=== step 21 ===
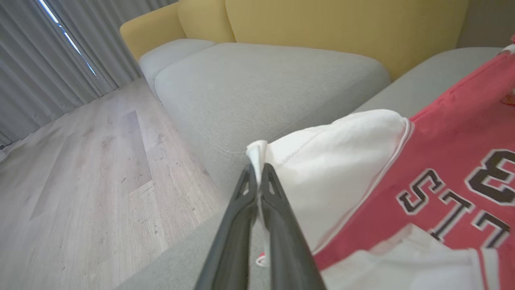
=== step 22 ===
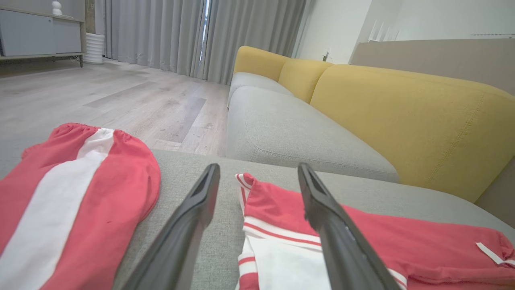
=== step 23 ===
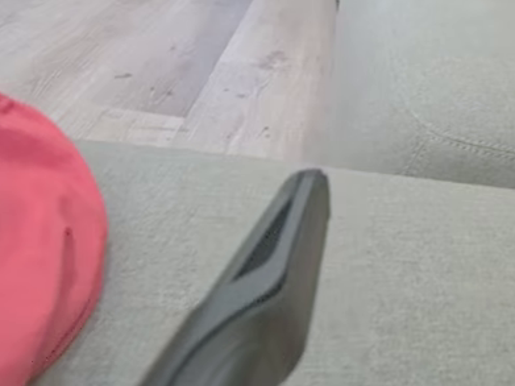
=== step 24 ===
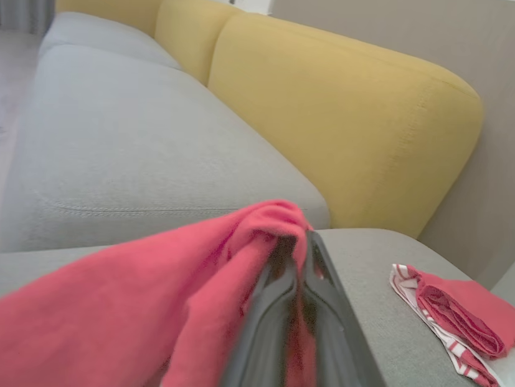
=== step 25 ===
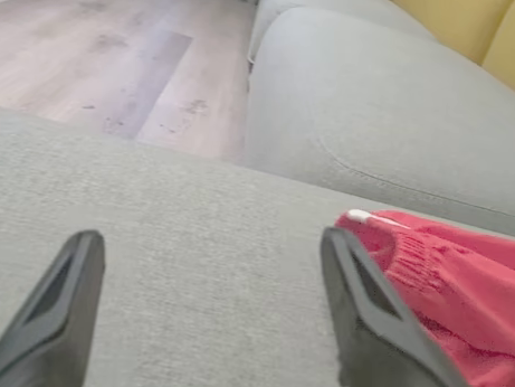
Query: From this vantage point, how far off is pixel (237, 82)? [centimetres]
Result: 196
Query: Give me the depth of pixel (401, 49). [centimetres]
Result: 120
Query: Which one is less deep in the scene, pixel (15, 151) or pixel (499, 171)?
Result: pixel (15, 151)
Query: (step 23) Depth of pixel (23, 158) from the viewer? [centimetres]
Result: 32
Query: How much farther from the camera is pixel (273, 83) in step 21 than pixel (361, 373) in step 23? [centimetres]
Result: 31
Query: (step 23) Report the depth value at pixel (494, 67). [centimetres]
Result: 61
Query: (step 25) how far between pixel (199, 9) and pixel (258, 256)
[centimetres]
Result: 279
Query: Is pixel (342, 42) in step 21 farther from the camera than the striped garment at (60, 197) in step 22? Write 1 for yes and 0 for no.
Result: 1
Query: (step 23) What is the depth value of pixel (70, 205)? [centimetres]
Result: 28
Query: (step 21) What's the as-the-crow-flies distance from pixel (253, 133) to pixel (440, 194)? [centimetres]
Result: 33
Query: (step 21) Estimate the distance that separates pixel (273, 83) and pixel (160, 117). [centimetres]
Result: 129
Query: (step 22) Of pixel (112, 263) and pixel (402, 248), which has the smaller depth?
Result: pixel (112, 263)
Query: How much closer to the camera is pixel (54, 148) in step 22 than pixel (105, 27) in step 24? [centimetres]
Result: 163
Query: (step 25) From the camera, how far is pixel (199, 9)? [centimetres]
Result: 289
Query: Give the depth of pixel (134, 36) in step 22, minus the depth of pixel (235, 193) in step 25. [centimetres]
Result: 258
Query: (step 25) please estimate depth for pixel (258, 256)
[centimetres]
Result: 31
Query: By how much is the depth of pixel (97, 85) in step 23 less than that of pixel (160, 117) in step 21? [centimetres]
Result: 22
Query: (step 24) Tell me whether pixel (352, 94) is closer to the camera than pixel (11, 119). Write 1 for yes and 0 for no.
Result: 1
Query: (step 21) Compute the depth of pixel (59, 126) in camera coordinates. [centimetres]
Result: 222
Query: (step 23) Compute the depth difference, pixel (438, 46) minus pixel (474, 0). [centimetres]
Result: -16
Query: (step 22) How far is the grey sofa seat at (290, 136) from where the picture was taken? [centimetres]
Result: 62
